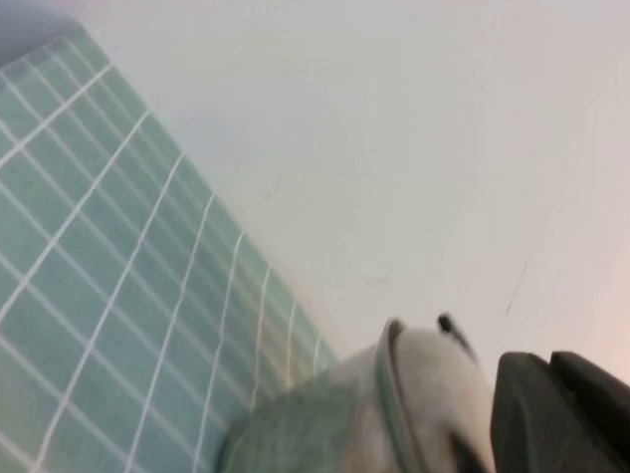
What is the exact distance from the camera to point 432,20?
0.547 meters

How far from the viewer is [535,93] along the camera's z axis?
22.75 inches

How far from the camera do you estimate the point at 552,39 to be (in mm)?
554

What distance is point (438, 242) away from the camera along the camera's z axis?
2.143 feet

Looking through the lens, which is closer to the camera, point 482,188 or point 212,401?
point 212,401

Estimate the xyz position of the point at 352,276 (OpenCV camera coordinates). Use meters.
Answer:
(0.043, 0.045, 0.677)

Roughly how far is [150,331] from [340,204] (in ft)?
0.949

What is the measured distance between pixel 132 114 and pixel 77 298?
25.0 centimetres

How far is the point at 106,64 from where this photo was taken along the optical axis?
554 mm

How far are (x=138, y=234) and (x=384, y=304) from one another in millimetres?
333

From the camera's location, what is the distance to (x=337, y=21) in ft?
1.803

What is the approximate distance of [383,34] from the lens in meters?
0.554

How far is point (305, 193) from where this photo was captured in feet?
2.067

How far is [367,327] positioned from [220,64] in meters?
0.339

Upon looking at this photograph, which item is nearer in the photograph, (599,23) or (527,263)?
(599,23)

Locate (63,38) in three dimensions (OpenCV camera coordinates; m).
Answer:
(-0.209, -0.165, 0.504)

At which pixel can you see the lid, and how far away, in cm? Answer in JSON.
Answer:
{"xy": [433, 397], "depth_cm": 35.5}

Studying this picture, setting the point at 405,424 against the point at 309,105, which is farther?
the point at 309,105
